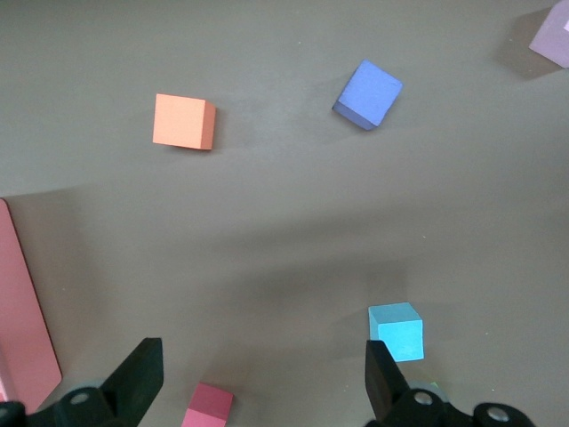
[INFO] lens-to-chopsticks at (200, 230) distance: Not in this picture.
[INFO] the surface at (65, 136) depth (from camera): 48 cm.
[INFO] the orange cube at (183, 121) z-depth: 42 cm.
